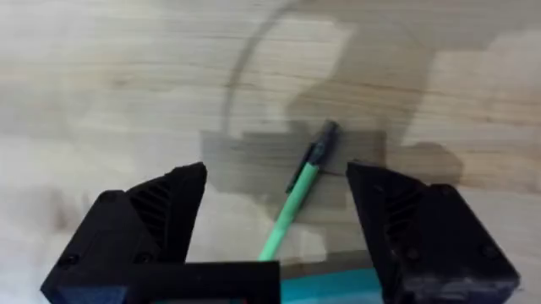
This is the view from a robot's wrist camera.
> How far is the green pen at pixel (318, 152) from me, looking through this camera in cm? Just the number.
21.8
